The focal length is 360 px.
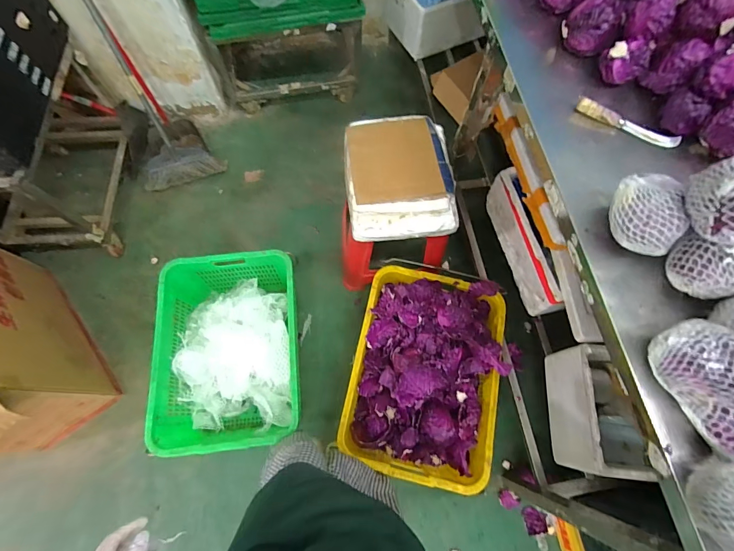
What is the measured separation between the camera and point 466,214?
1.313 meters

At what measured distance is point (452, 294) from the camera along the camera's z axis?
1.137 metres

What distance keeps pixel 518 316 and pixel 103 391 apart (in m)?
1.428

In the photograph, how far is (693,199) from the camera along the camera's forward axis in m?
0.524

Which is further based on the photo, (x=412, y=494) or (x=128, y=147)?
(x=128, y=147)

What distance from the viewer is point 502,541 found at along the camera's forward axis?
1097 millimetres

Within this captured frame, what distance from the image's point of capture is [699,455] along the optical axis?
51.4 cm

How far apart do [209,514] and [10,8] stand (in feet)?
5.256

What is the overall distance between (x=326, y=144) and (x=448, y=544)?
1551 mm

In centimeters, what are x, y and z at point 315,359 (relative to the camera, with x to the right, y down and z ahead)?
(-18.7, 30.6, 131.8)

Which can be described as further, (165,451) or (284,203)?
(284,203)

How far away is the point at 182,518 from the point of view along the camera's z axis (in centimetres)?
115.1

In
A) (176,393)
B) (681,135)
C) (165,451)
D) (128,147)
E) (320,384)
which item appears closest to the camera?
(681,135)

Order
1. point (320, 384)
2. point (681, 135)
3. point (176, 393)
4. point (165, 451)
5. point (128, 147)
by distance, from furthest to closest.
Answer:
point (128, 147)
point (320, 384)
point (176, 393)
point (165, 451)
point (681, 135)

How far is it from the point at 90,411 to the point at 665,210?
1603 millimetres

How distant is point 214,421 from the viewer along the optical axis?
3.888 ft

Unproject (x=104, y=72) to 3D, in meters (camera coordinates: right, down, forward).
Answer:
(-1.021, -0.791, 1.410)

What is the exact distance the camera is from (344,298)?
1.400 m

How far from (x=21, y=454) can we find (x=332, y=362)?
1.038 m

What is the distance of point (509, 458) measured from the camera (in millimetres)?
1176

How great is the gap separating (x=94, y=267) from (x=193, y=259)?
0.587m

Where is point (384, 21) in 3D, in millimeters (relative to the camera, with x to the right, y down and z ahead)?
(85, -1240, 1773)
